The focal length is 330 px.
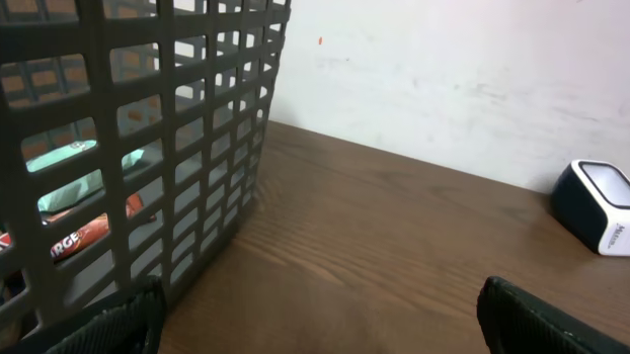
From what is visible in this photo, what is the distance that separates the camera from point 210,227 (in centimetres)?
27.3

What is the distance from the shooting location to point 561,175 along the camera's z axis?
483mm

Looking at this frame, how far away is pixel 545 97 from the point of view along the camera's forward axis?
500mm

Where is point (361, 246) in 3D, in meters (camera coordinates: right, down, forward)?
(0.053, 0.079, 0.376)

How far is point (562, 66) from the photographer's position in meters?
0.476

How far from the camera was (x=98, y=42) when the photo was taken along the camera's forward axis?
104mm

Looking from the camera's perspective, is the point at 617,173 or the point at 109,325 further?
the point at 617,173

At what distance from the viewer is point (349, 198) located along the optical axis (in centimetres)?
45.7

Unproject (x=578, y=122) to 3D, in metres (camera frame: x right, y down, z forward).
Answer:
(0.411, -0.084, 0.501)

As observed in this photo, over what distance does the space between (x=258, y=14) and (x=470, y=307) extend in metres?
0.320

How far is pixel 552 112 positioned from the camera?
1.660 ft

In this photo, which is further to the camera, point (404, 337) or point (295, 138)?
point (295, 138)

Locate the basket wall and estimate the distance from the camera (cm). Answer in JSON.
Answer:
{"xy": [176, 128], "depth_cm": 16.8}

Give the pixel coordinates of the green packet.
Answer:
(84, 184)

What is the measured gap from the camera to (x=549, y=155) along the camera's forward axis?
53.4 centimetres

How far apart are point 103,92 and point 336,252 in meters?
0.290

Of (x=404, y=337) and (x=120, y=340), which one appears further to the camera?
(x=404, y=337)

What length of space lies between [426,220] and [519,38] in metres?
0.306

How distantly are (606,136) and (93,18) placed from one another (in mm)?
655
